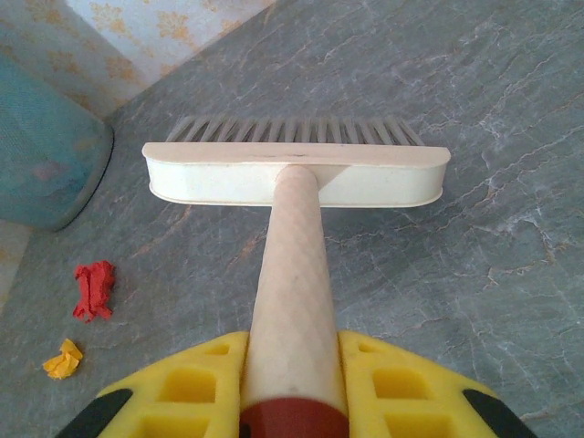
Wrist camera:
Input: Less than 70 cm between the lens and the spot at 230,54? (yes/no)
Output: yes
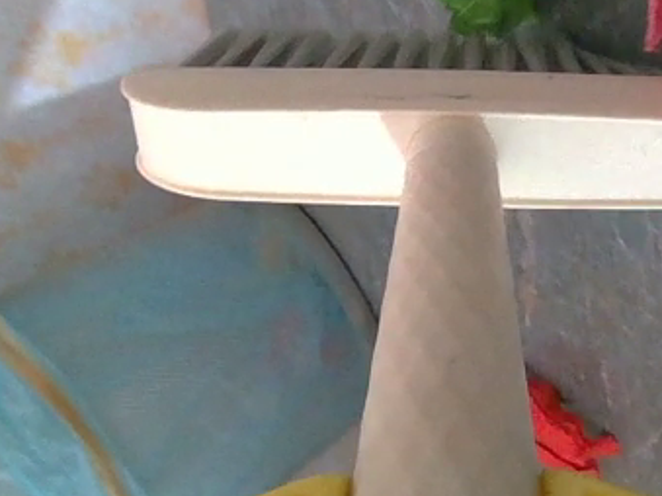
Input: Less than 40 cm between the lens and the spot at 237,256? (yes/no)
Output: no
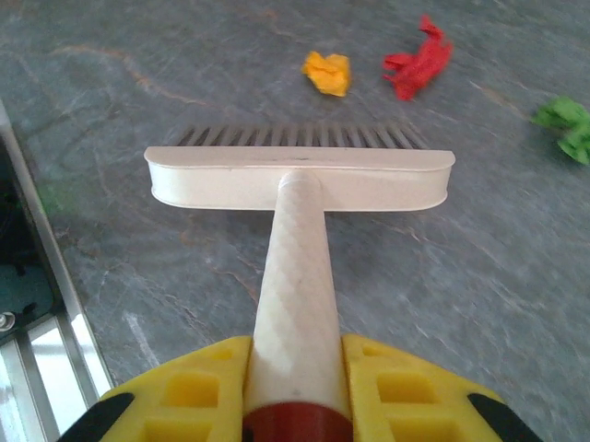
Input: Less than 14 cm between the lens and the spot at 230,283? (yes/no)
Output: no
